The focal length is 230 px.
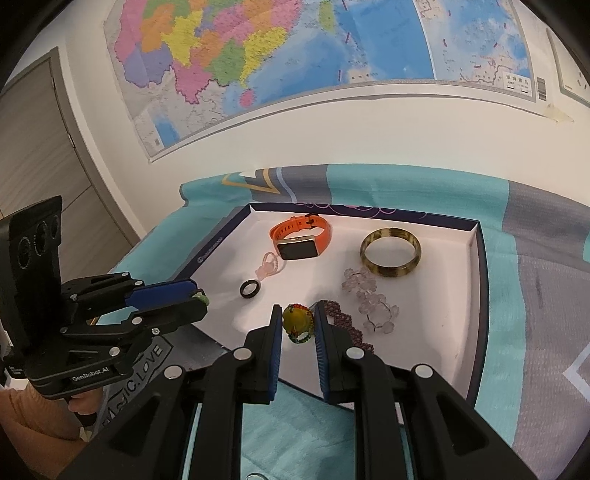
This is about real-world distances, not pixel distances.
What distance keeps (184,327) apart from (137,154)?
2.462ft

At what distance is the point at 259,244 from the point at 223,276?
0.061 metres

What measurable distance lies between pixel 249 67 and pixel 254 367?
1.232 ft

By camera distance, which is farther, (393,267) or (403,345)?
(393,267)

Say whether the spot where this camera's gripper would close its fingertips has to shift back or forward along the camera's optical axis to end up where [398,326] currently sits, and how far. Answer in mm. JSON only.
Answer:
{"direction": "forward", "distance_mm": 28}

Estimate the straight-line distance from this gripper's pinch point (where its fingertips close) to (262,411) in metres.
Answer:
0.085

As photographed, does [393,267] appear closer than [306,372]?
No

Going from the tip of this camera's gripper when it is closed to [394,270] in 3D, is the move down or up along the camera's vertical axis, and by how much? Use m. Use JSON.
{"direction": "up", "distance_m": 0.024}

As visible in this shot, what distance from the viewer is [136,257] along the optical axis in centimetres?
39.8

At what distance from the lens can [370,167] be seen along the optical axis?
0.277m

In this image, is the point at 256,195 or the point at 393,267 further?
the point at 256,195

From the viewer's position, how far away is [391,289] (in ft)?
0.601

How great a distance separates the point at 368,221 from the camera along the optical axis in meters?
0.238

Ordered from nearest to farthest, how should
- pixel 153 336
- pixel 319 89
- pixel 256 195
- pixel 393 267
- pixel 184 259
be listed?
pixel 153 336 → pixel 393 267 → pixel 319 89 → pixel 184 259 → pixel 256 195

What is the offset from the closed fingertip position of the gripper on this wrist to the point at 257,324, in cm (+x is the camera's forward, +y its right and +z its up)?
(7.1, -3.7, -2.7)

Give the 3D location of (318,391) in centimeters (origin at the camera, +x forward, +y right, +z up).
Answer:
(14.0, 1.6, -9.7)

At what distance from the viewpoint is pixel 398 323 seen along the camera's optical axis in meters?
0.159

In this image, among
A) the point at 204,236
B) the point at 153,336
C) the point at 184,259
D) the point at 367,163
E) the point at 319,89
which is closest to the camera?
the point at 153,336

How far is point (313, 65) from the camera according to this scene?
21.6 centimetres

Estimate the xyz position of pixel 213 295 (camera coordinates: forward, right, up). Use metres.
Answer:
(0.244, -0.095, -0.046)

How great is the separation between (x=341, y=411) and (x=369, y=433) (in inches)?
4.00

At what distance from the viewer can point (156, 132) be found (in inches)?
18.62

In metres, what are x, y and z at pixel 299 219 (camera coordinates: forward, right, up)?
(0.274, 0.004, 0.044)

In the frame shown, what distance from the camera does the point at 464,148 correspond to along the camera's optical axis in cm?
19.3

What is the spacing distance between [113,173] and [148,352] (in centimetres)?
127.7

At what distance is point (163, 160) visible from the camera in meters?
0.548

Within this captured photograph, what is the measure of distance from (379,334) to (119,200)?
59.58 inches
